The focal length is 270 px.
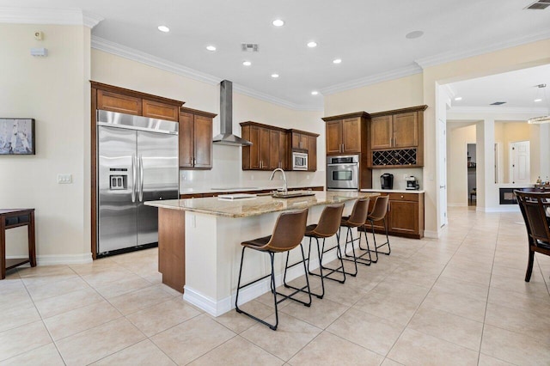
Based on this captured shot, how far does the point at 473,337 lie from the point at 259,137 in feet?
17.5

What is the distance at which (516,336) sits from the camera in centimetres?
195

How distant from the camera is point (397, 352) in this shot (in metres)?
1.78

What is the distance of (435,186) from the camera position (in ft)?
16.3

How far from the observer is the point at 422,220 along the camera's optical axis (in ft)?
16.5

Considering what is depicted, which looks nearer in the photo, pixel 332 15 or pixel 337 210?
pixel 337 210

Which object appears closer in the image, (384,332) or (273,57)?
(384,332)

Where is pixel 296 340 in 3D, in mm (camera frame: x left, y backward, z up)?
(-153, -1917, -1101)

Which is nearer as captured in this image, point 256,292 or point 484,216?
point 256,292

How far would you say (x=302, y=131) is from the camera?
749 centimetres

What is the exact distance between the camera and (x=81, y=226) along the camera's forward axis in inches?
143

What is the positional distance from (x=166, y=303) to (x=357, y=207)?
2.23 meters

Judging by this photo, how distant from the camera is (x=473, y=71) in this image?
180 inches

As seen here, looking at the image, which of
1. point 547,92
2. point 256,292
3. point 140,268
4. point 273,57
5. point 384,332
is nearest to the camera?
point 384,332

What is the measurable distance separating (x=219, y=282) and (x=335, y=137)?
14.7ft

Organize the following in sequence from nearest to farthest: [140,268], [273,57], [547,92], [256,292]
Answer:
1. [256,292]
2. [140,268]
3. [273,57]
4. [547,92]

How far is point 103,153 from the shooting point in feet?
12.5

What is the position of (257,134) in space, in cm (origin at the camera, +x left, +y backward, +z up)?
(41, -645, 114)

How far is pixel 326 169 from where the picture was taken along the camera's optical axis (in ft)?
20.1

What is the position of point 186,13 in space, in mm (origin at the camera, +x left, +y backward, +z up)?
(1149, -3545, 2192)

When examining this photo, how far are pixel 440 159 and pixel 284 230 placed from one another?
444 cm

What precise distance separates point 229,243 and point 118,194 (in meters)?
2.46

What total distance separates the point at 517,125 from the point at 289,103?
7768 mm
